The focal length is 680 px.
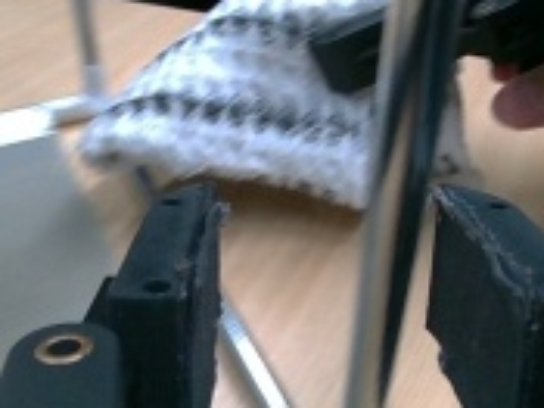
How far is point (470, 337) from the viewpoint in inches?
3.45

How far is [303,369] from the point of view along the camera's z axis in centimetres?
22.3

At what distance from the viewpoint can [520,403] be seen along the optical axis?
7.5cm

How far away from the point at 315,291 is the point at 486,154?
0.135 m

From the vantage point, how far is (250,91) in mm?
253

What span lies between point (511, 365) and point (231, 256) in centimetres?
19.8

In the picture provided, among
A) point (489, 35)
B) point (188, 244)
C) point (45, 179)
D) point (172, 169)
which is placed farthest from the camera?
point (45, 179)

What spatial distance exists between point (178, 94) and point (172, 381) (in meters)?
0.187

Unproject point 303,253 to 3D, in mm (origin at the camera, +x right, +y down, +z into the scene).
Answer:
(12, 20, 272)

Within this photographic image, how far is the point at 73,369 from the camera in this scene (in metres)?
0.065

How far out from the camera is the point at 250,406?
0.211 metres

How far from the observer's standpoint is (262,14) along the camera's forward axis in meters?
0.252

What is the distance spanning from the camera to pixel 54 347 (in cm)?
6.9

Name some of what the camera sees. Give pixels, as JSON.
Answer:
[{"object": "corner post", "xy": [402, 110]}]

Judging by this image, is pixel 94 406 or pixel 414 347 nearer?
pixel 94 406

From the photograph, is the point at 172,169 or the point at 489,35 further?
the point at 172,169

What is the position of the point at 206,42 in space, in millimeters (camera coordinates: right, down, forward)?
(-25, -61, 257)

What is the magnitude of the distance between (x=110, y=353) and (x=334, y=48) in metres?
0.192
